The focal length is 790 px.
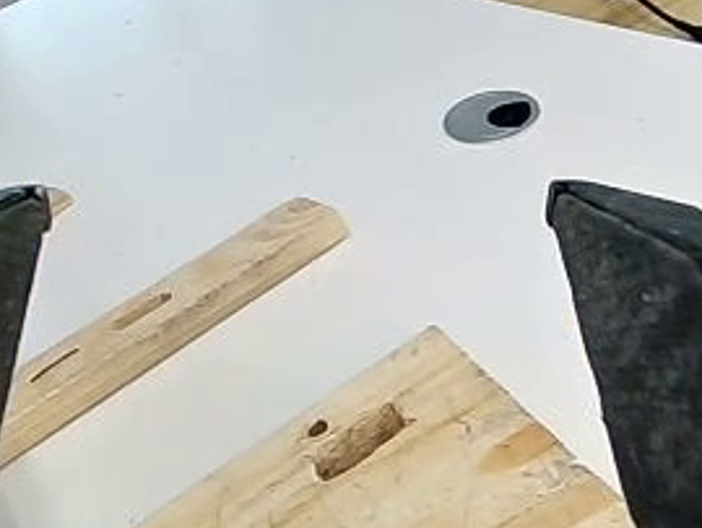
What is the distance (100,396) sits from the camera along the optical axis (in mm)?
384

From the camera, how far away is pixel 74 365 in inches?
15.20

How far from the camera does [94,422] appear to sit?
1.238 feet

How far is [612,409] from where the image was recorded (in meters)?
0.091

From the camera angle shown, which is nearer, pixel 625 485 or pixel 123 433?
pixel 625 485

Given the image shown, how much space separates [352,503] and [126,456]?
130 millimetres

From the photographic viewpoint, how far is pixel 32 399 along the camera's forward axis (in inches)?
14.73

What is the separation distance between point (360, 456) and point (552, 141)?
257mm

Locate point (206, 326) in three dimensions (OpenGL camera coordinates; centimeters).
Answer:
(-7.5, -3.2, -40.7)

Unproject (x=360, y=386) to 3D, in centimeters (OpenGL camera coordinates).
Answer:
(0.3, -4.7, -31.6)

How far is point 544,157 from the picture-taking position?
462mm

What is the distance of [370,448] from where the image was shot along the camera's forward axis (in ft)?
0.958

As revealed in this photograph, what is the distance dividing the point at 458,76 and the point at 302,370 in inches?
10.94

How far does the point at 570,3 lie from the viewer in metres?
0.640

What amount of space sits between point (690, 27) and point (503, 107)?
0.513 feet

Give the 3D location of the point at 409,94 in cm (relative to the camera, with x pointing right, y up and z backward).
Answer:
(4.1, 12.0, -55.6)

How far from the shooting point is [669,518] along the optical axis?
0.079m

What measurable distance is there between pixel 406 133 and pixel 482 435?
0.273 meters

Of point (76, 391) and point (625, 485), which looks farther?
point (76, 391)

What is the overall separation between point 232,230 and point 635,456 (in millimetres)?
407
